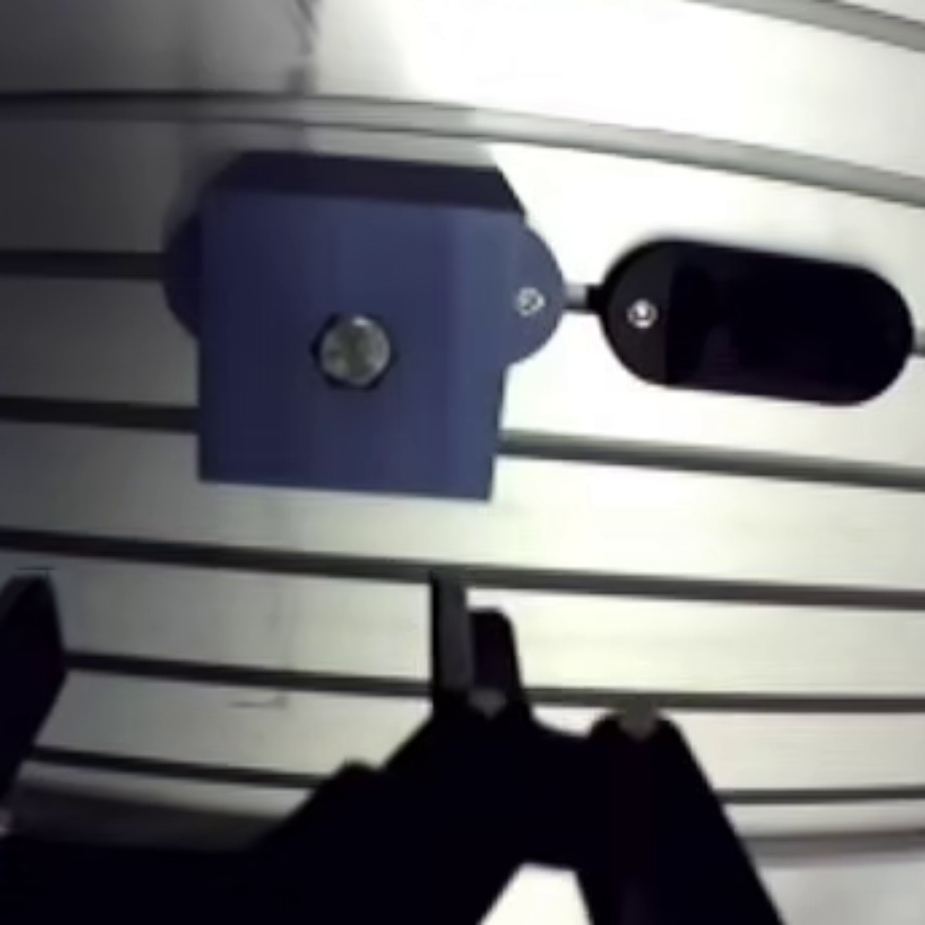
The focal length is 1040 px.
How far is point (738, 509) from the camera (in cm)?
34.1
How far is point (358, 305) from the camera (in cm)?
23.6
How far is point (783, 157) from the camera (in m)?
0.294
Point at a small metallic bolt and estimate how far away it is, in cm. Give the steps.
Position in the image: (353, 350)
Opposite edges: (328, 325), (381, 378)
Size in the image = √((381 − 328)² + (378 − 325)²) = 75 px
Real size ≈ 1.8 cm
Distance = focal length × real size / size in the image = 1040 × 1.8 / 75 = 25.0 cm
